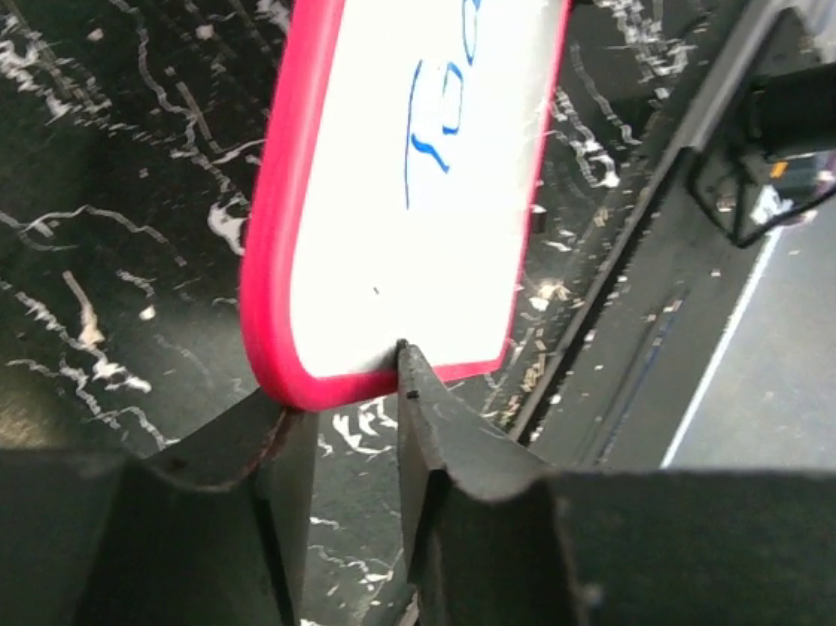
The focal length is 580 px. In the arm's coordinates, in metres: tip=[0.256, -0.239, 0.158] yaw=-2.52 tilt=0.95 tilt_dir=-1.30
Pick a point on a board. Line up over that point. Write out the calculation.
Board: at (400, 163)
Going straight down, the gripper lands at: (222, 321)
Error right in the picture ≈ -0.004 m
Error up in the picture ≈ 0.045 m
Picture right, in the arm's axes = (cos(yaw), sin(yaw)) = (cos(-2.52), sin(-2.52)) = (-0.813, -0.582)
Picture up, in the arm's axes = (-sin(yaw), cos(yaw)) = (0.582, -0.813)
Move = error right · picture right + error up · picture up = -0.004 · (-0.813, -0.582) + 0.045 · (0.582, -0.813) = (0.029, -0.034) m
Target = tip + move = (0.256, -0.239) + (0.029, -0.034) = (0.285, -0.273) m
Length of the move = √(0.029² + (-0.034)²) = 0.045 m
Lined up before moving (within 0.02 m)? 0.045 ≥ 0.02, so no
